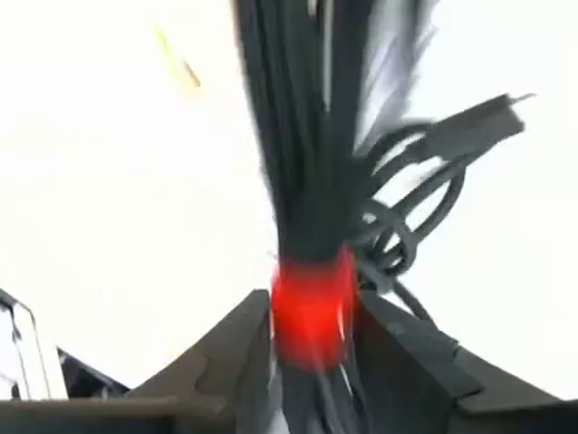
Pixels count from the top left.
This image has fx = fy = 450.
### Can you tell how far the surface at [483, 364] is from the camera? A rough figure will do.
~7 centimetres

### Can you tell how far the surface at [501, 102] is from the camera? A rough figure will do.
~17 centimetres

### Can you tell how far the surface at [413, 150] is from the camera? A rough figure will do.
~17 centimetres

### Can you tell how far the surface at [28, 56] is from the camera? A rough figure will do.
~18 centimetres

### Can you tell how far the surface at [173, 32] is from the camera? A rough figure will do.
~17 centimetres

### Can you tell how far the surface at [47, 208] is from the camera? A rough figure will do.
~22 centimetres

